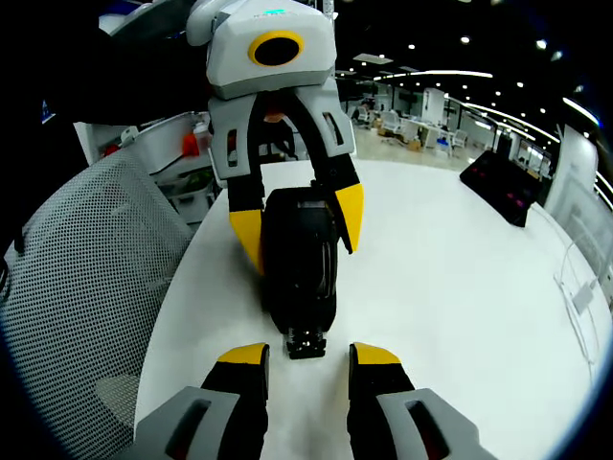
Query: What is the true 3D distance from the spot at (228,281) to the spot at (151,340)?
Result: 10.0 cm
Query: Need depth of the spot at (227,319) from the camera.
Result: 15.2 cm
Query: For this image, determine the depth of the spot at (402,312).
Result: 15.3 cm
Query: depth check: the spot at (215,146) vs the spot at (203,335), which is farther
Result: the spot at (203,335)
